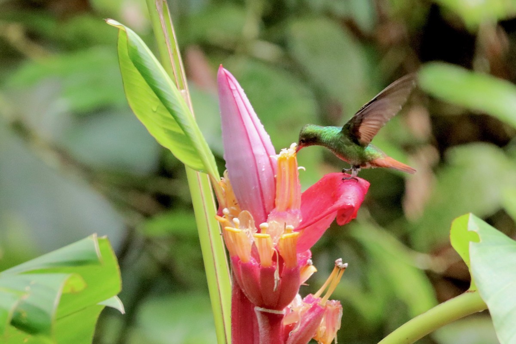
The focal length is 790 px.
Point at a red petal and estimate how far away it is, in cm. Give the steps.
Pixel: (328, 206)
Edge pixels: (297, 251), (357, 178)
Size in pixels = sqrt((357 - 297)^2 + (251 - 178)^2) = 94 px
Actual size ≈ 6.5 cm
Distance = focal length * actual size / size in pixels = 790 * 6.5 / 94 = 54.6 cm
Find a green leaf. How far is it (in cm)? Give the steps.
Pixel: (160, 102)
Edge pixels: (108, 20), (214, 178)
Size in pixels = sqrt((214 - 108)^2 + (178 - 20)^2) = 190 px
Actual size ≈ 12.6 cm
Distance = focal length * actual size / size in pixels = 790 * 12.6 / 190 = 52.4 cm
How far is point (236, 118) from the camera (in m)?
0.528
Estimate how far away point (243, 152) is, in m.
0.528
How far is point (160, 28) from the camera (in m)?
0.565
